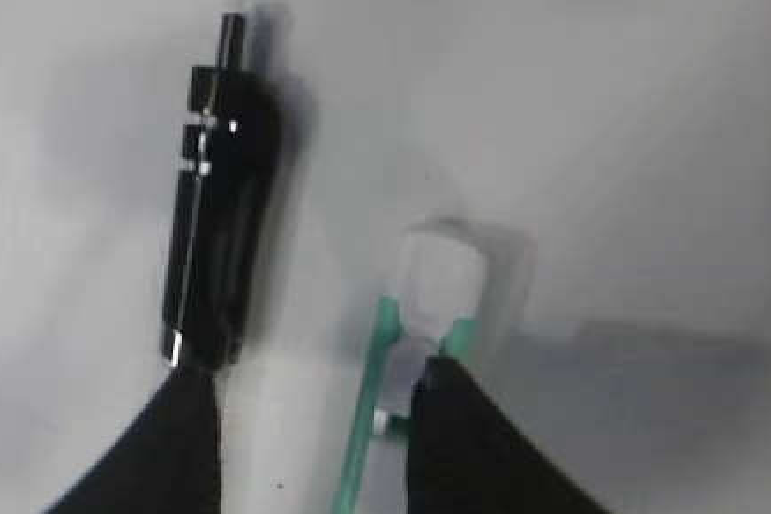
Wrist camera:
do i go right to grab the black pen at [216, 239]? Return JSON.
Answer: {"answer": false}
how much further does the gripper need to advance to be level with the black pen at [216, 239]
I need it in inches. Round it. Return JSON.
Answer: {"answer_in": 1}
